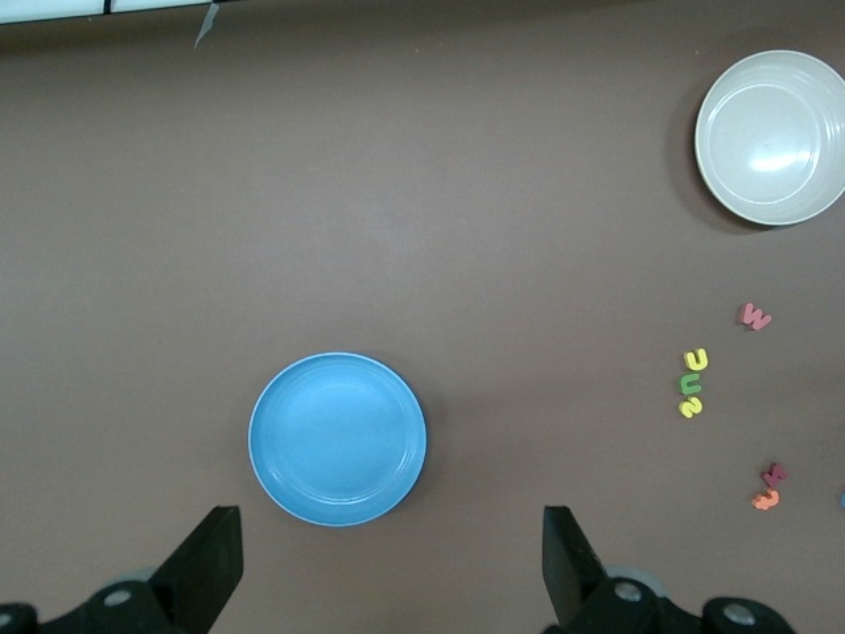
Input: Is the blue plate small enough across to fit a 33 centimeters opening?
Output: yes
Input: Camera-to-blue plate range, in cm?
Output: 59
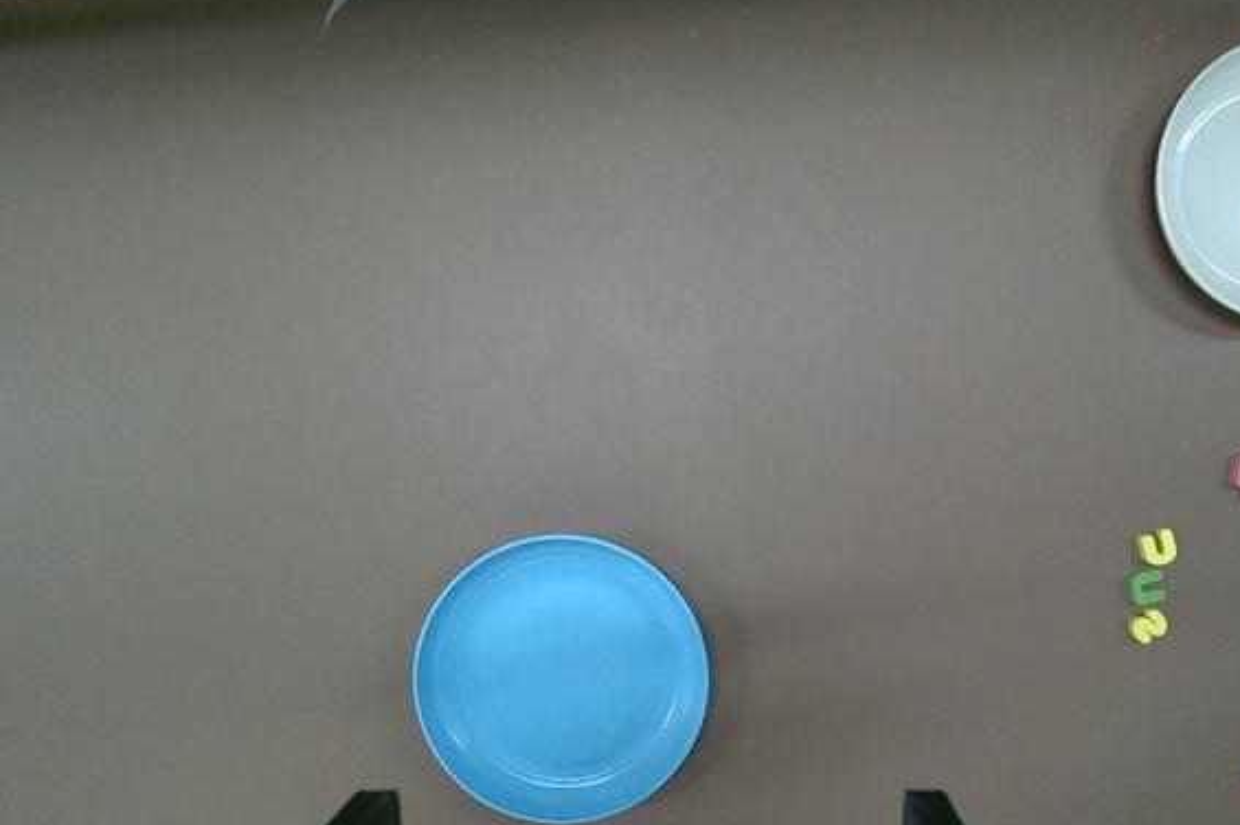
Input: Camera-to-blue plate range, in cm?
Output: 59
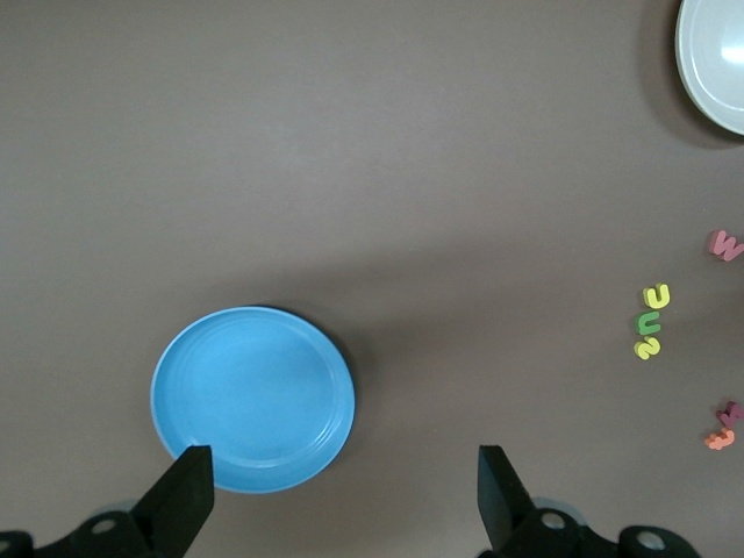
Input: Camera-to-blue plate range, in cm?
Output: 46
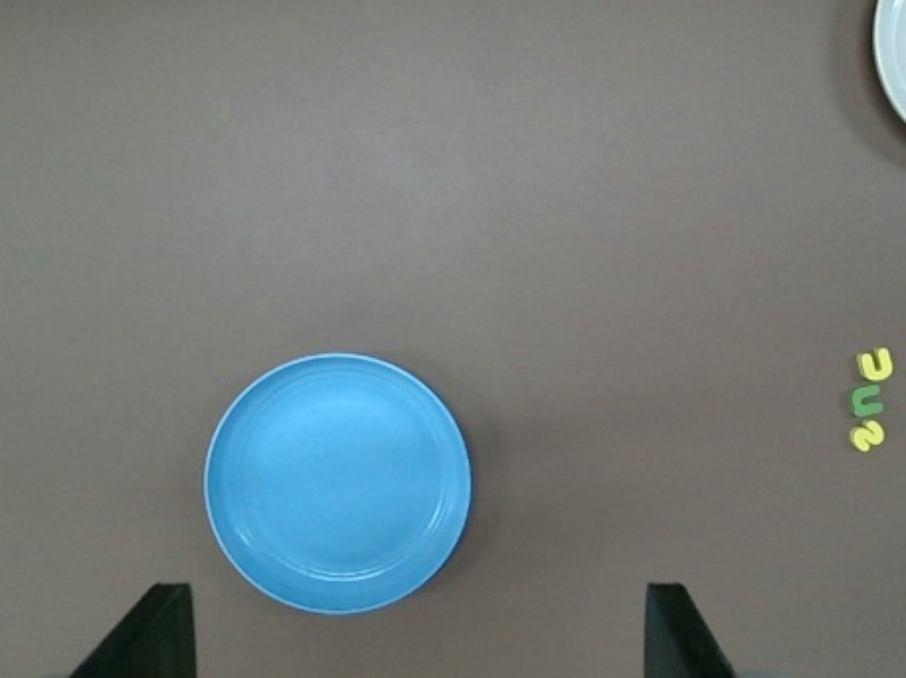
Input: Camera-to-blue plate range, in cm?
Output: 59
